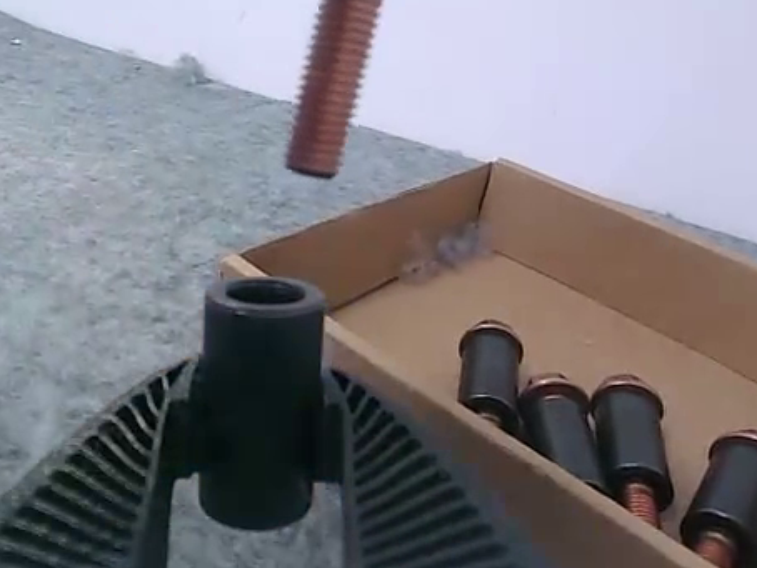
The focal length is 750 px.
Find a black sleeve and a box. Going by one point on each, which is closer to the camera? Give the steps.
Black sleeve: pixel (262, 382), depth ≈ 11.5 cm
Box: pixel (692, 290), depth ≈ 29.5 cm
Compare the depths: 11.5 < 29.5
Closer to the camera: black sleeve
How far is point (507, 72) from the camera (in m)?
0.461
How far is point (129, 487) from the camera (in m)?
0.094
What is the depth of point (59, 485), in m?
0.092
